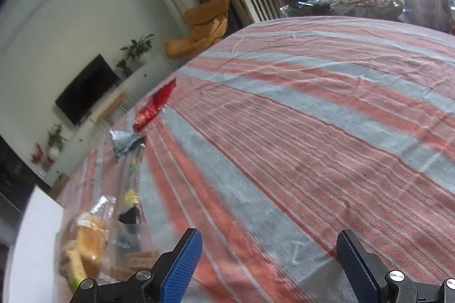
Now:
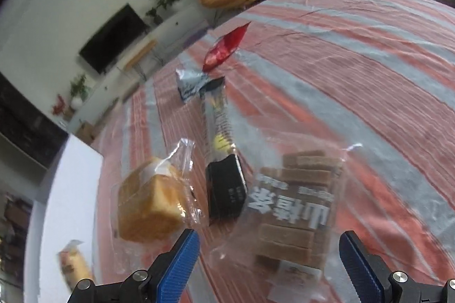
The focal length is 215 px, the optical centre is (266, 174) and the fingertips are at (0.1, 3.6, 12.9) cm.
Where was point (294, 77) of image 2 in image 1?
[193, 130]
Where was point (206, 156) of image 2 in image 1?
[118, 210]
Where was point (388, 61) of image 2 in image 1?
[279, 95]
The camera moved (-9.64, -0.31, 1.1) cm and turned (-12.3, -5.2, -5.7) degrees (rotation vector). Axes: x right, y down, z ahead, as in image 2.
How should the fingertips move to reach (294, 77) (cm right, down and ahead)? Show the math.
In image 1: (193, 130)
Lens distortion: too large to triangulate
Depth by eye ≈ 24.0 cm
Right of the camera ≈ 3.4 cm
Down from the camera ≈ -11.8 cm
From the fingertips = (right, down, depth) - fingertips = (3.4, -11.8, 24.0) - (0.1, 3.6, 12.9) = (3.3, -15.4, 11.1) cm
Would the fingertips close on that exact spot? no
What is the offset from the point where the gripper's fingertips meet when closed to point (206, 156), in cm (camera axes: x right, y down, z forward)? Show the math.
In image 1: (118, 210)
Lens distortion: too large to triangulate
Depth by eye ≈ 21.8 cm
Right of the camera ≈ -6.3 cm
Down from the camera ≈ -1.9 cm
From the fingertips = (right, down, depth) - fingertips = (-6.3, -1.9, 21.8) - (0.1, 3.6, 12.9) = (-6.4, -5.5, 8.9) cm
Would the fingertips close on that exact spot? no
